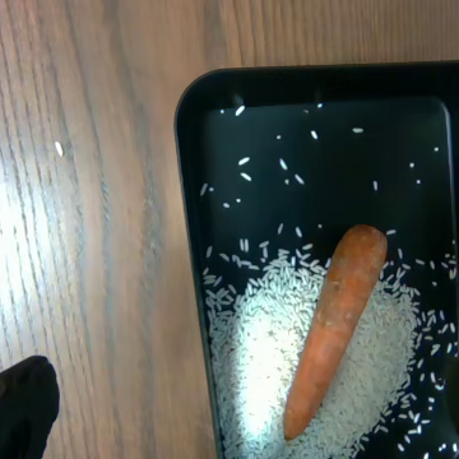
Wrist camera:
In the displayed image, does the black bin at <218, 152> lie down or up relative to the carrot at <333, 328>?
Up.
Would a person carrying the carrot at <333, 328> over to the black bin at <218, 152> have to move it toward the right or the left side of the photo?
Left.
